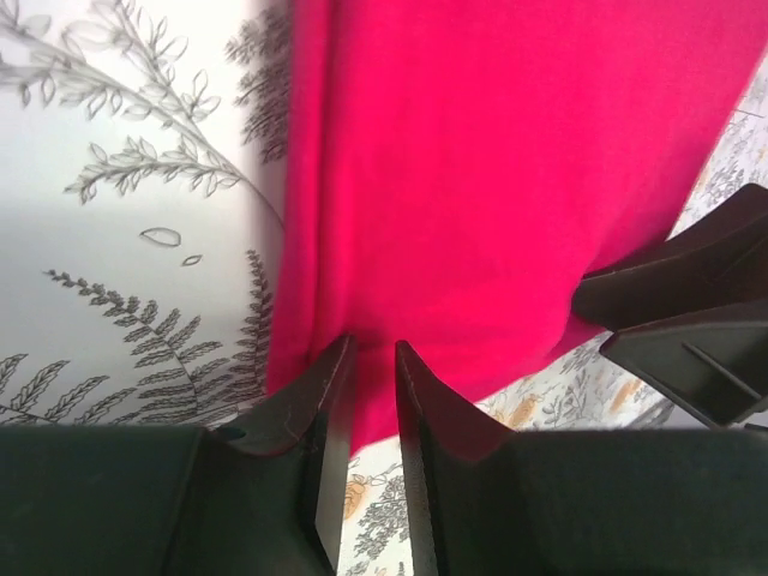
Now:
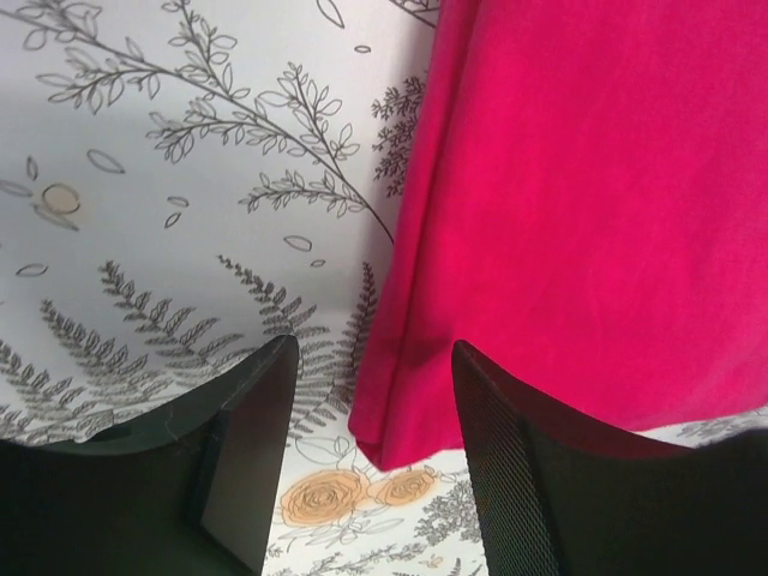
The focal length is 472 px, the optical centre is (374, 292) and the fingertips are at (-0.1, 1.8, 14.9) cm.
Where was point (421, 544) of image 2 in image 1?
[363, 561]
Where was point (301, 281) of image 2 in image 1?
[174, 287]
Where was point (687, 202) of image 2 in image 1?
[563, 130]
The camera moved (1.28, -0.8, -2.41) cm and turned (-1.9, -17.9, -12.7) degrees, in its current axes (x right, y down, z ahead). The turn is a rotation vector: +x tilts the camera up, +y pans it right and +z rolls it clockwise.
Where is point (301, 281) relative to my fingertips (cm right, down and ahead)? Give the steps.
Same point in image 1: (174, 287)
Lens distortion: small
Corrected for the turn = (174, 287) rotated by (1.9, 17.9, 12.7) degrees = (338, 247)
Parallax in x = 338 - 301 = 37 px
Pixels from centre = 338 - 374 = -36 px
Depth = (focal length * move right - pixels from centre * move ahead) / parallax = (472 * 1.28 - (-36) * (-2.41)) / 37 = (604.16 - 86.76) / 37 = 517.4 / 37 = 14.0 cm
Right of the camera = (x - centre x) * depth / focal length = (301 - 374) * 14.0 / 472 = -2.2 cm
Down from the camera = (y - centre y) * depth / focal length = (281 - 292) * 14.0 / 472 = -0.3 cm
From the fingertips = (right, down, depth) - fingertips = (-2.2, -0.3, 14.0) - (-0.1, 1.8, 14.9) = (-2.1, -2.1, -0.9) cm
Between the fingers? no
